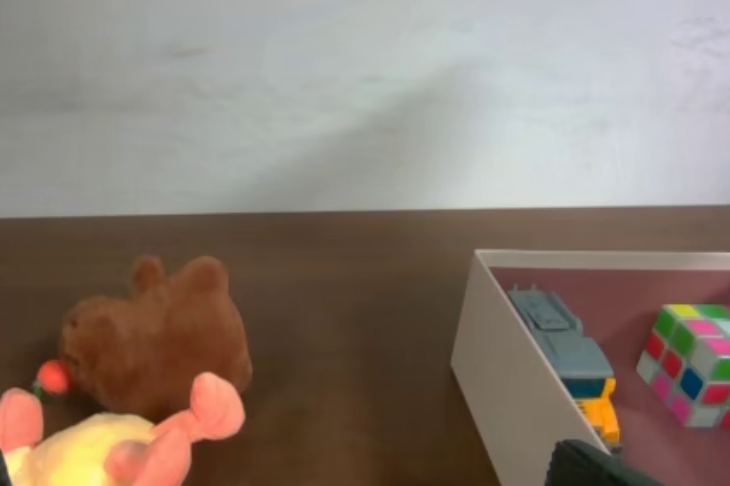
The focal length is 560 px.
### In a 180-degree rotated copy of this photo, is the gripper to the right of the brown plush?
no

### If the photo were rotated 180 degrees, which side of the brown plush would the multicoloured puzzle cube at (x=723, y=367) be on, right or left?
left

